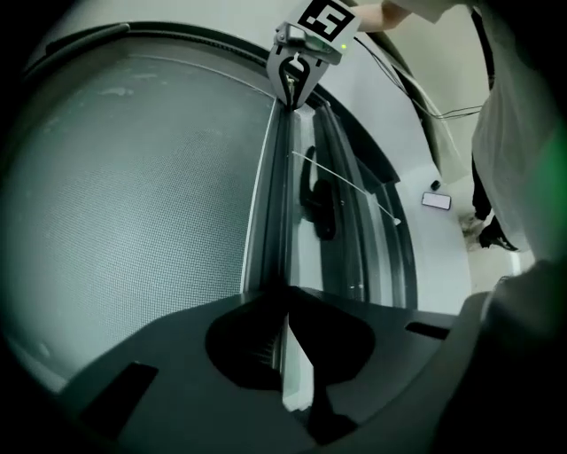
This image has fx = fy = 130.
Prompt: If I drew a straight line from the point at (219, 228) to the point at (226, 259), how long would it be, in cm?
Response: About 3.9 centimetres.

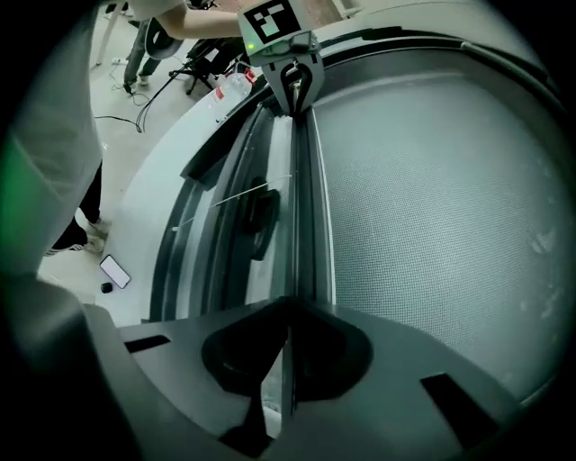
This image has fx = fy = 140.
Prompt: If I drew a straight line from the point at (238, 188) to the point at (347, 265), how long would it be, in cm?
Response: About 22.4 centimetres.

